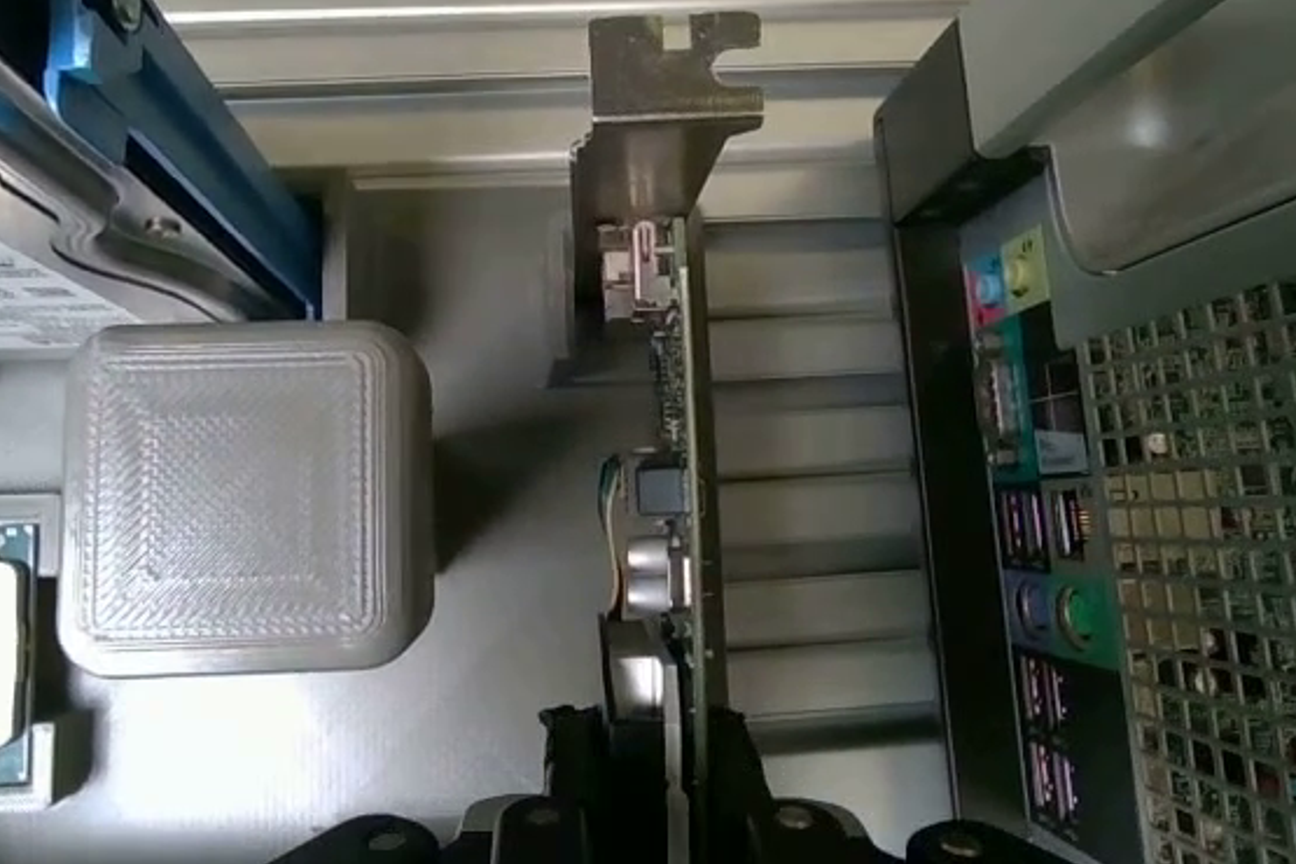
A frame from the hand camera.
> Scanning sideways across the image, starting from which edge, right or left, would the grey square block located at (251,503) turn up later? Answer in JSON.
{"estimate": "right"}
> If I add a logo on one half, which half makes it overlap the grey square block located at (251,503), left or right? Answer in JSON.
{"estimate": "left"}
